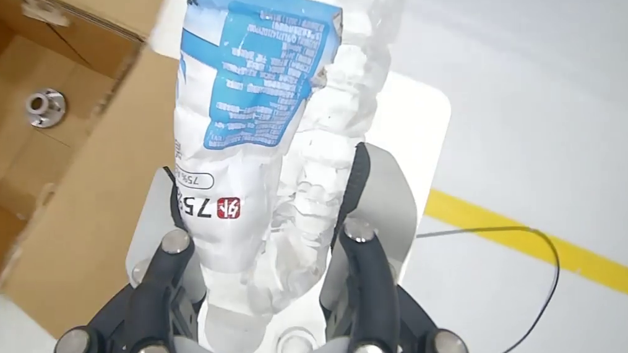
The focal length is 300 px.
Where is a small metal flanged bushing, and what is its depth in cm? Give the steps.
Position in the image: (45, 107)
Opposite edges: (27, 117), (65, 99)
Size in pixels = √((65 − 27)² + (117 − 99)²) = 42 px
Physical size ≈ 5.5 cm
Distance = focal length × physical size ÷ size in pixels = 300 × 5.5 ÷ 42 = 39.3 cm
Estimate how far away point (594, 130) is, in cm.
108.0
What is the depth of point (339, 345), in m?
0.061
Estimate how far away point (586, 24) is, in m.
1.192
